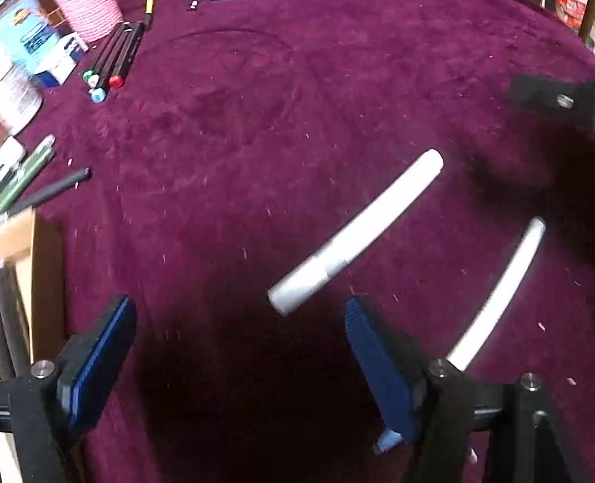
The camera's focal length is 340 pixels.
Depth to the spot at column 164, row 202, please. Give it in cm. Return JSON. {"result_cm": 21.2}
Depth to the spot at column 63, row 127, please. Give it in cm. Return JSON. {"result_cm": 28.0}
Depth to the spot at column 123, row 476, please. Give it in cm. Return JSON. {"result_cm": 13.1}
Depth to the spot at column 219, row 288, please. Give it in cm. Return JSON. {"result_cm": 17.9}
